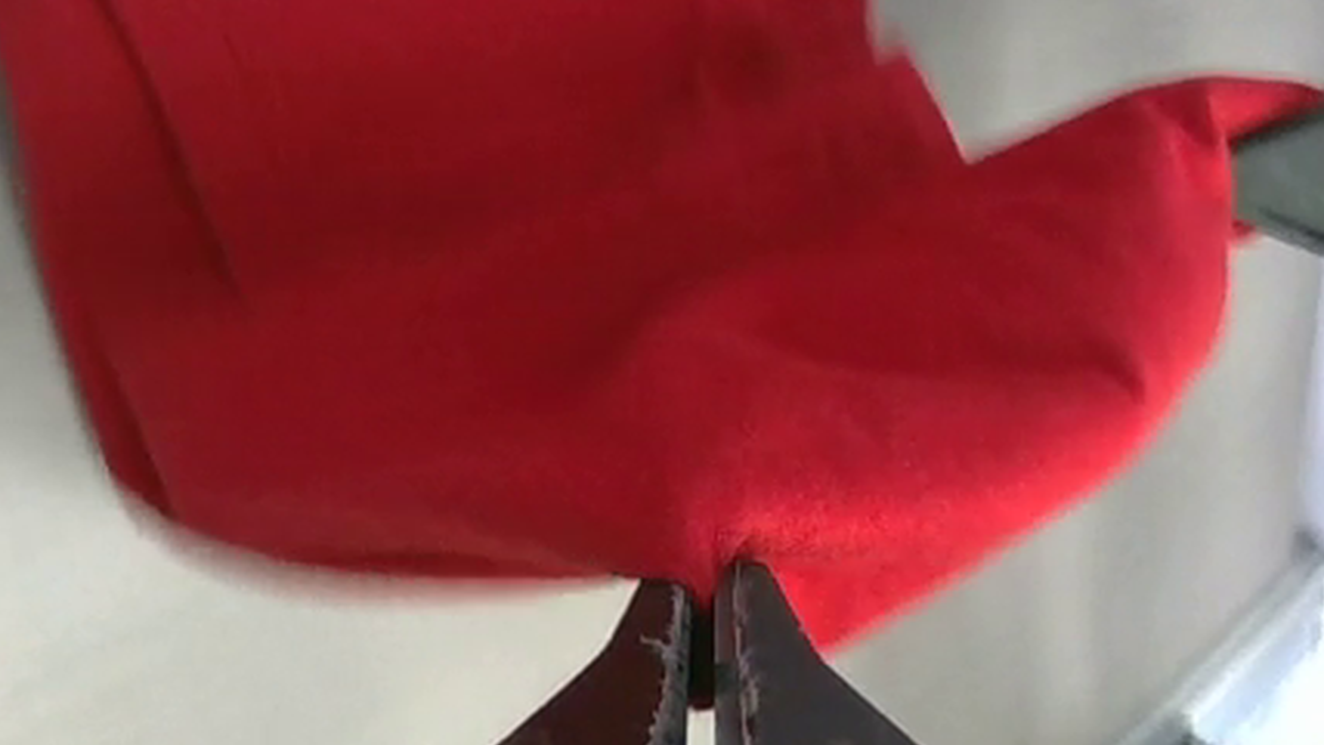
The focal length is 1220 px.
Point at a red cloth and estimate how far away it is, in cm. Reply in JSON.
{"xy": [499, 217], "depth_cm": 28.8}
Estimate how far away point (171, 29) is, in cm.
23.1
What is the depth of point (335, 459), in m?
0.230
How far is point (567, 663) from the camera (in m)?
0.349
